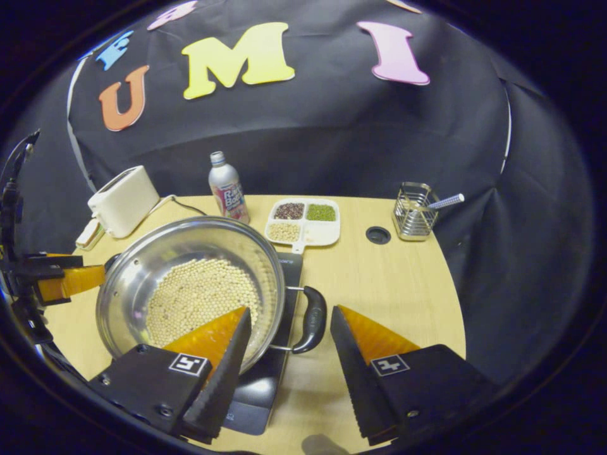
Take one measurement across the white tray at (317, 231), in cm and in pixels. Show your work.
Real size ≈ 16.2 cm
Opposite edges: (265, 225), (339, 225)
Size in the image = 339 - 265 = 74 px
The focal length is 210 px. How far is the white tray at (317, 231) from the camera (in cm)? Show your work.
Distance from the camera = focal length · real size / size in the image = 210 · 16.2 / 74 = 46.0 cm
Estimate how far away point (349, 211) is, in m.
0.478
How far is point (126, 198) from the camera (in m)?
0.459
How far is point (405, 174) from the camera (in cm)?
54.1
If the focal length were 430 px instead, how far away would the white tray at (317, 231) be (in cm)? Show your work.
Distance from the camera = focal length · real size / size in the image = 430 · 16.2 / 74 = 94.1 cm
